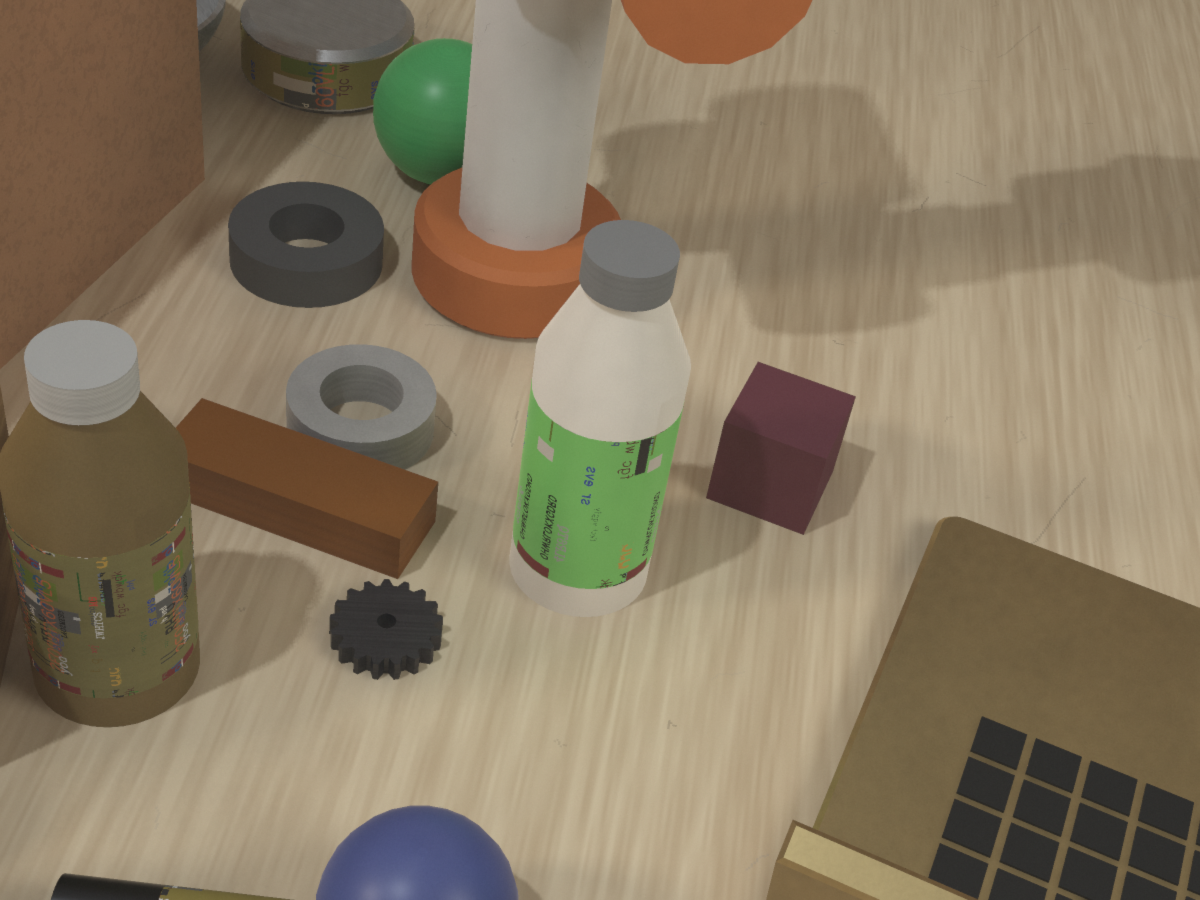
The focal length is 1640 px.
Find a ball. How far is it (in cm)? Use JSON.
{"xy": [425, 108], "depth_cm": 72.0}
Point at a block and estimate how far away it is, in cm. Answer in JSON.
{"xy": [779, 447], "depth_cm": 60.5}
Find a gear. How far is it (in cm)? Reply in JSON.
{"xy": [385, 629], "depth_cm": 55.7}
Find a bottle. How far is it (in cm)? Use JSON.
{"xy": [100, 532], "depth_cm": 46.4}
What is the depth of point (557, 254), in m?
0.681
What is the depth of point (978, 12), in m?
0.969
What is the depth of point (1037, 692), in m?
0.567
